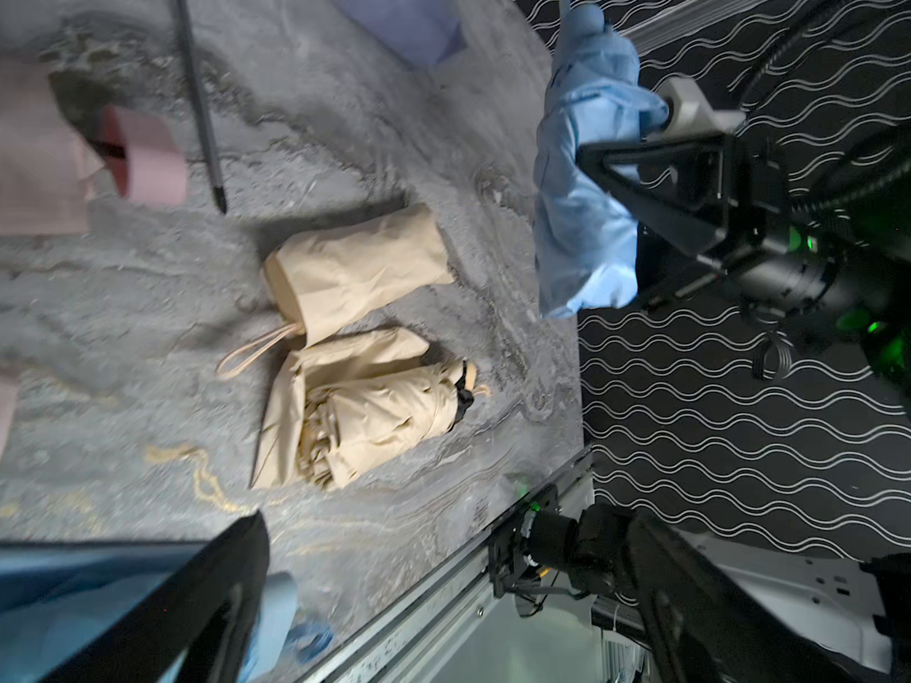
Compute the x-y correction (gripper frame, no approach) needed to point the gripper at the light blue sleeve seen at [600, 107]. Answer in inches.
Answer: The sideways and vertical offset from the gripper's axis to the light blue sleeve seen at [600, 107] is 3.4 inches right and 3.6 inches up.
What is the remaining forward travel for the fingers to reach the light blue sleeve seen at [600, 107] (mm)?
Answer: Depth-wise, along the approach, the light blue sleeve seen at [600, 107] lies in front of the fingers by 182 millimetres.
